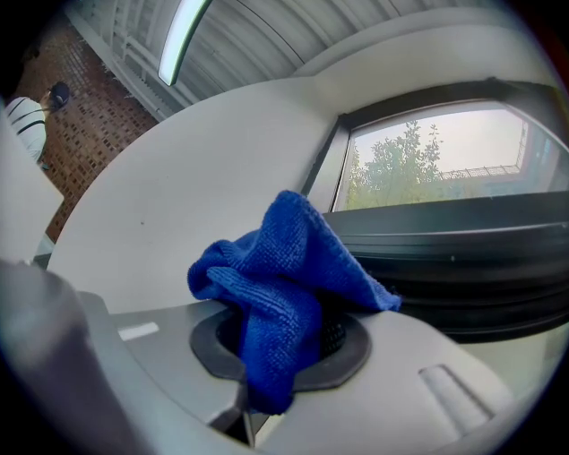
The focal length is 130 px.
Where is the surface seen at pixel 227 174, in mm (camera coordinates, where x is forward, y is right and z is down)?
(200, -93, -86)

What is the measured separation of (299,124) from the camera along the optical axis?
35.0 centimetres

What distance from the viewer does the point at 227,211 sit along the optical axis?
19.9 cm

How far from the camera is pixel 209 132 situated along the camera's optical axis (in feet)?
0.58

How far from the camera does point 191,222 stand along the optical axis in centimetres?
16.2

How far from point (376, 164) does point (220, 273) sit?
62.3 cm

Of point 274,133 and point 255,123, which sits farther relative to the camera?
point 274,133

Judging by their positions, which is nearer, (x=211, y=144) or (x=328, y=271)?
(x=328, y=271)

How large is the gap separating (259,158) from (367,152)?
0.54 metres

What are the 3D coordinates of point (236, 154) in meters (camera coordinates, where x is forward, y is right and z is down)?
(0.211, -0.085, -0.127)

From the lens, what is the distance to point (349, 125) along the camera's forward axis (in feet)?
2.02

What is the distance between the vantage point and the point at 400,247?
0.10 meters

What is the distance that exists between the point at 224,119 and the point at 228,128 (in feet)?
0.07

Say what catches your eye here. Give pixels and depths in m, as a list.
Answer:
- cloth [282, 286]: 0.061 m

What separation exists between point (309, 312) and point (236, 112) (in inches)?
12.81

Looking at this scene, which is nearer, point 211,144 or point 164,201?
point 164,201

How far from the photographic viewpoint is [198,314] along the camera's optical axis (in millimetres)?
49

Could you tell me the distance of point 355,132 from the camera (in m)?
0.60
